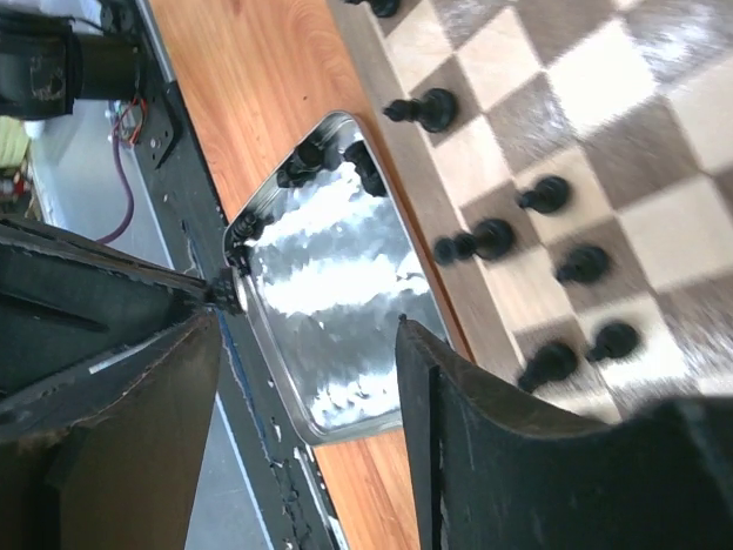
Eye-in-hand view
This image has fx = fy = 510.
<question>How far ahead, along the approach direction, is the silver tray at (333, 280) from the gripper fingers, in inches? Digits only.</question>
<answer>5.0</answer>
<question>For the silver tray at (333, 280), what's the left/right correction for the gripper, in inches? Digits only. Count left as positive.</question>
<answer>-0.4</answer>
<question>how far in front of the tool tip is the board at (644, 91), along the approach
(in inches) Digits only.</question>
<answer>2.8</answer>
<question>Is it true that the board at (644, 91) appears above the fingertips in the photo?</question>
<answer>yes</answer>
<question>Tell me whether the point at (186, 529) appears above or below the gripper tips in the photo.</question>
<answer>below</answer>
